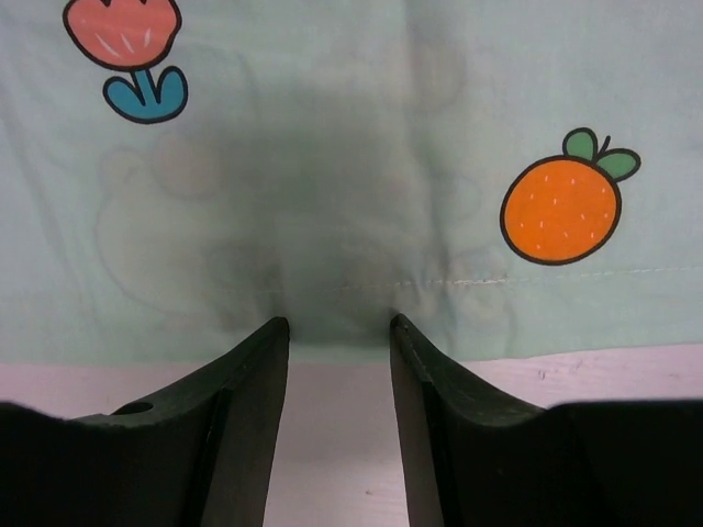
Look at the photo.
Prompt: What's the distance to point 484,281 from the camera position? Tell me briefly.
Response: In this image, the depth of point 484,281 is roughly 14.3 centimetres.

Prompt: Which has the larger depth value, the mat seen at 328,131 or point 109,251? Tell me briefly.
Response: For the mat seen at 328,131 versus point 109,251, the deeper object is point 109,251.

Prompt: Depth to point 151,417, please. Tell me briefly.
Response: From the viewpoint of this photo, point 151,417 is 6.5 centimetres away.

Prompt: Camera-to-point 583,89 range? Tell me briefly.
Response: The depth of point 583,89 is 11.9 centimetres.

